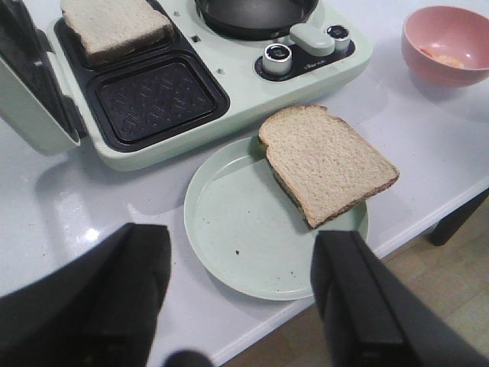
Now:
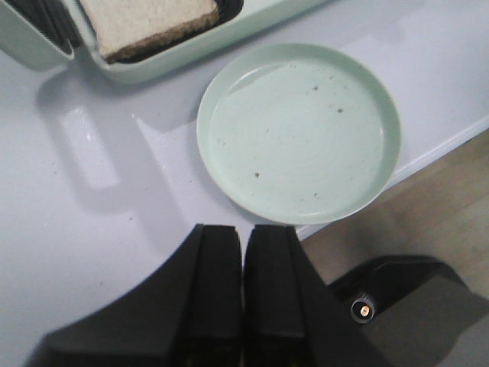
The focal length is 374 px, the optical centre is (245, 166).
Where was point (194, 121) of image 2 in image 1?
[181, 205]
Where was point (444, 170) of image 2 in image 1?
[425, 274]
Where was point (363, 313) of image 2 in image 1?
out of view
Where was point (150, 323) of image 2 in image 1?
on the gripper
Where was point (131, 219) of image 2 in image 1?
hidden
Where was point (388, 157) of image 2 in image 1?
hidden
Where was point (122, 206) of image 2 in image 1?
hidden
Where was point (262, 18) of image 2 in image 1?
[242, 119]
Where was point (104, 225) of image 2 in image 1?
hidden
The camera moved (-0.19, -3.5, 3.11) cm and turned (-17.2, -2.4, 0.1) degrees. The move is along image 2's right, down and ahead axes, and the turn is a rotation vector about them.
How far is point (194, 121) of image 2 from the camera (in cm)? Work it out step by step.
Same point in image 1: (181, 205)
Lens distortion: small
Without the rotation = (181, 205) rotated by (17.2, 2.4, -0.1) degrees = (196, 92)
Shift in y = 92 - 121 = -29 px
Pixels from centre = 92 - 166 = -74 px
Depth = (focal length * move down - pixels from centre * move ahead) / shift = (374 * (-3.5) - (-74) * 3.11) / (-29) = (-1309 - (-230.14)) / (-29) = -1078.86 / (-29) = 37.2 cm
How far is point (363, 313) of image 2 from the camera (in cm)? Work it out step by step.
Same point in image 1: out of view, so can't triangulate
Estimated depth: about 85.7 cm
